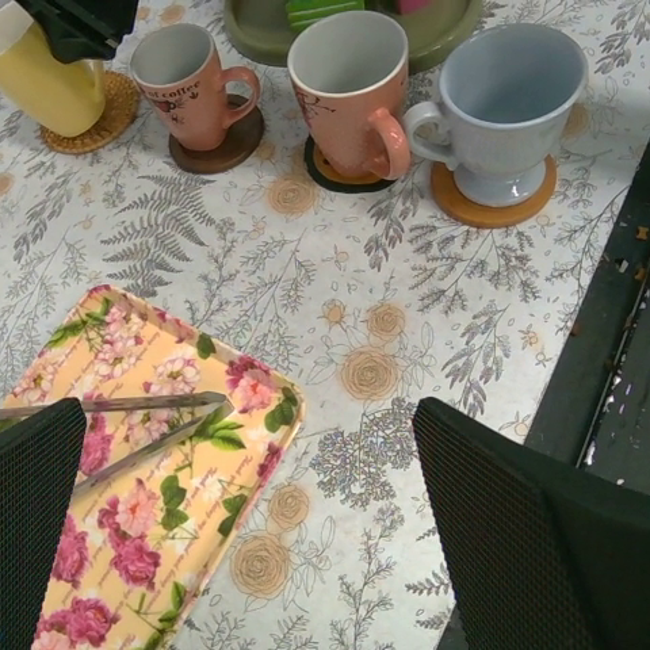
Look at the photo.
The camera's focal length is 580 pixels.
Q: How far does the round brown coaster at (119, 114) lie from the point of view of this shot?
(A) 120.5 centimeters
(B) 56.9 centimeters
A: (B)
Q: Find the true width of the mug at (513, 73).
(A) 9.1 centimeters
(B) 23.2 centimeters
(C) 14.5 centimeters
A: (A)
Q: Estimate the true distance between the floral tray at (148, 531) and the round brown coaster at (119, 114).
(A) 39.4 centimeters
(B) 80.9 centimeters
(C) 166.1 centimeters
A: (A)
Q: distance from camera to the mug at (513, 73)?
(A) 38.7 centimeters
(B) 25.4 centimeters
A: (A)
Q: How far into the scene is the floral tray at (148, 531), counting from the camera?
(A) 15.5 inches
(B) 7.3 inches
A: (A)
